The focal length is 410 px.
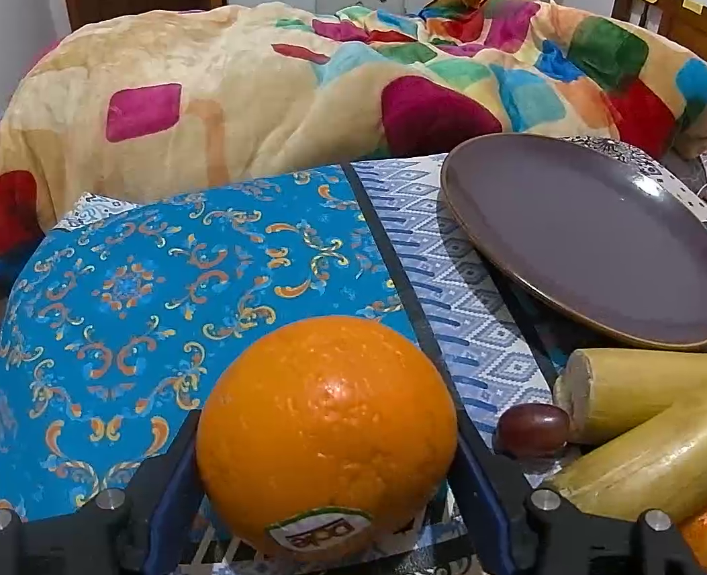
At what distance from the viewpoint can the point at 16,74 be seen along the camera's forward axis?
126.6cm

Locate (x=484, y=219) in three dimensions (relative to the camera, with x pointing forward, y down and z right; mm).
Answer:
(206, -35, 68)

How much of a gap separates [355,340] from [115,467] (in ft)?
0.339

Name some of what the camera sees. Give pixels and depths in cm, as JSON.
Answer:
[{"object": "patterned bed cover", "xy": [167, 309], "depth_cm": 17.3}]

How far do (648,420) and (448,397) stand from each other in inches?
2.91

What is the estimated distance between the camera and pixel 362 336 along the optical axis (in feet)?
0.304

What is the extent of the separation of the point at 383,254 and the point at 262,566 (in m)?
0.147

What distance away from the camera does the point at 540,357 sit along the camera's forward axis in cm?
16.0

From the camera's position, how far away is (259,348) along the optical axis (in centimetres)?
9.2

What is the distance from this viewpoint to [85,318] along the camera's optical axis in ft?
0.549

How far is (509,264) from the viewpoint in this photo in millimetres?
171

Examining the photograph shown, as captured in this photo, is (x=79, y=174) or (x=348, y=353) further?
(x=79, y=174)

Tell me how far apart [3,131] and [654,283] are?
69.7 centimetres

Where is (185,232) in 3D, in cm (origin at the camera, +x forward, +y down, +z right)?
(20.6, -3.0, -8.9)

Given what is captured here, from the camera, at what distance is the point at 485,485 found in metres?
0.078

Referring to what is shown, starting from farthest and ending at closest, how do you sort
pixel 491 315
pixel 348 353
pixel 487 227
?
pixel 487 227 → pixel 491 315 → pixel 348 353

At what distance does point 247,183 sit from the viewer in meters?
0.239

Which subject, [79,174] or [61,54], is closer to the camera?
[79,174]
